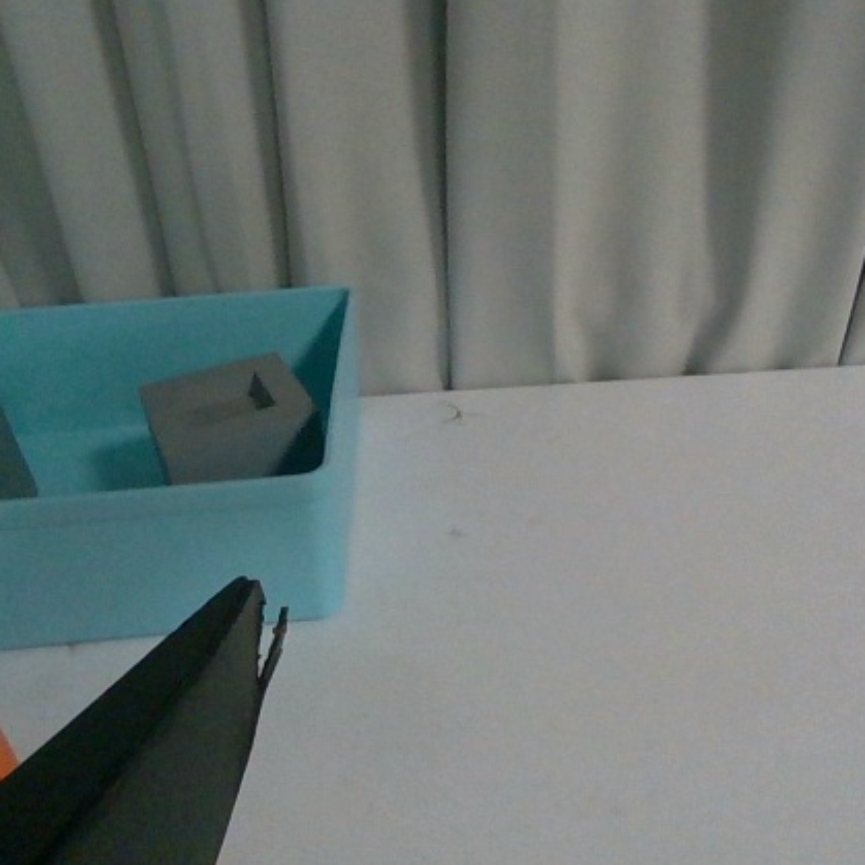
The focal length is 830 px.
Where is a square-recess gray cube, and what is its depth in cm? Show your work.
Pixel: (240, 420)
Edge pixels: (157, 445), (315, 404)
Size in pixels = sqrt((315 - 157)^2 + (445 - 404)^2) = 163 px
Actual size ≈ 8.9 cm
Depth = focal length * actual size / size in pixels = 830 * 8.9 / 163 = 45.3 cm
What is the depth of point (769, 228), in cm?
60.0
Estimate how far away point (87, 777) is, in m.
0.067
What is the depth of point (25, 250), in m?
0.590
